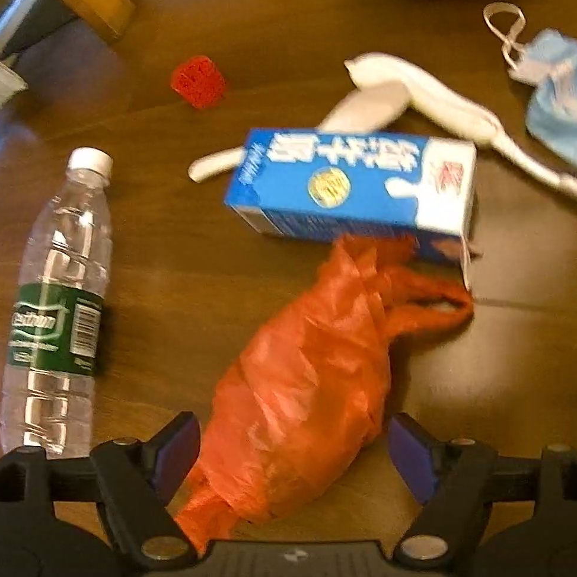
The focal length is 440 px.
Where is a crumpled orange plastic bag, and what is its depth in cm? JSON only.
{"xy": [307, 382], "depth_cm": 16.6}
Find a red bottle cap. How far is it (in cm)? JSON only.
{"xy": [198, 82], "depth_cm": 29.1}
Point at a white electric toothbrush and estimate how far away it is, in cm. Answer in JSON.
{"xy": [461, 110], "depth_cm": 21.5}
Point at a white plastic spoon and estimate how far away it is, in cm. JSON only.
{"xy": [354, 115], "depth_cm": 24.4}
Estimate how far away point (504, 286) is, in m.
0.204
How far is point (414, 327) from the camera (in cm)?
18.7
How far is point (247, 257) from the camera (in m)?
0.266
